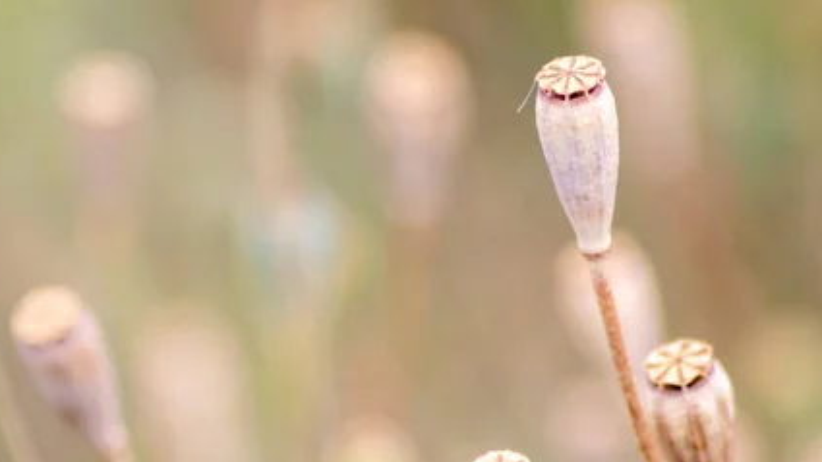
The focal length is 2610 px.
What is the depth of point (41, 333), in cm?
27.1
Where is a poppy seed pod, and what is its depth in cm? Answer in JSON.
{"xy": [581, 145], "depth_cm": 23.5}
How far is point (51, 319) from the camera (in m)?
0.272
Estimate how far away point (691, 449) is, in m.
0.232
